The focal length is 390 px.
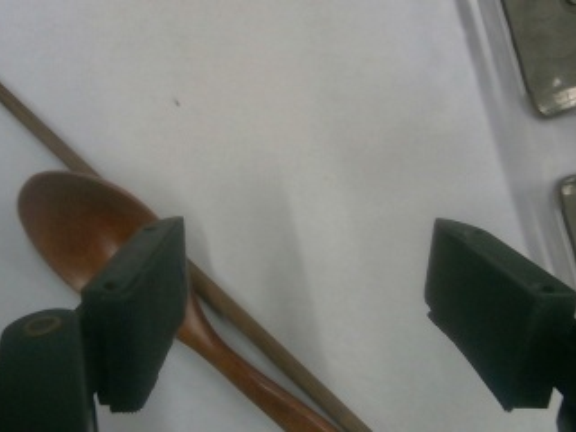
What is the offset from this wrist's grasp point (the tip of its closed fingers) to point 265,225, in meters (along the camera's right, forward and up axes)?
(-0.013, 0.048, 0.003)

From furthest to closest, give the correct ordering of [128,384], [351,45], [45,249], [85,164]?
[351,45] > [85,164] > [45,249] > [128,384]

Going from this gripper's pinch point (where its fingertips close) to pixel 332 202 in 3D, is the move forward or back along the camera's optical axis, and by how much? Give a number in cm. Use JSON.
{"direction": "forward", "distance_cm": 5.5}

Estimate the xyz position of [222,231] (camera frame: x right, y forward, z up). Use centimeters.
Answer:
(-2.7, 15.7, -0.6)

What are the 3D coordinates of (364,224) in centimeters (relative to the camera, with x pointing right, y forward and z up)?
(3.3, 17.0, -0.4)

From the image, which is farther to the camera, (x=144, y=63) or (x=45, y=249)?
(x=144, y=63)

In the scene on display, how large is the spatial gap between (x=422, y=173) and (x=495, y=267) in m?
0.110

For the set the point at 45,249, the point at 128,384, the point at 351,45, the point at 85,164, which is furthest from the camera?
the point at 351,45

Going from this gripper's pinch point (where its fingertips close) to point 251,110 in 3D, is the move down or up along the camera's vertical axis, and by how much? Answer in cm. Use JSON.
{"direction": "up", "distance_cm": 5.1}

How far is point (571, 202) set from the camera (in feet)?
0.602

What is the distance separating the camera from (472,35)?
19.2 centimetres

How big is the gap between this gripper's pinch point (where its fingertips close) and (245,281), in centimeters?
5.3

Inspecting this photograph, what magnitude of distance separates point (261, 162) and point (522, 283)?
0.113 metres

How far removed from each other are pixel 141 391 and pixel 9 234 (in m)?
0.109

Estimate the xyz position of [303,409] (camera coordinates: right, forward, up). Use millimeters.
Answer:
(6, 153, -76)

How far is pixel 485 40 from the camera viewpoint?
19.3cm

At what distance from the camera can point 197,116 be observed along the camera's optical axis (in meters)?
0.160

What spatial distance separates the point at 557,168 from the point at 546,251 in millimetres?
41

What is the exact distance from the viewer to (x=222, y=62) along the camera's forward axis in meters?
0.164

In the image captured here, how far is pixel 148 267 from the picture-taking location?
0.231 feet

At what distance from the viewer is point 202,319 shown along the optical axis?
15.0 cm

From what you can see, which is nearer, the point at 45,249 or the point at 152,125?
the point at 45,249

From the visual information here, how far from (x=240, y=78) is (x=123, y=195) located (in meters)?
0.071

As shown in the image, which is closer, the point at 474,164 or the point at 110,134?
the point at 110,134

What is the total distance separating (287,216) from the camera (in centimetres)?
16.3

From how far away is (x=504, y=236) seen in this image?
0.184m

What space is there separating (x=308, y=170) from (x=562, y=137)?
131 millimetres
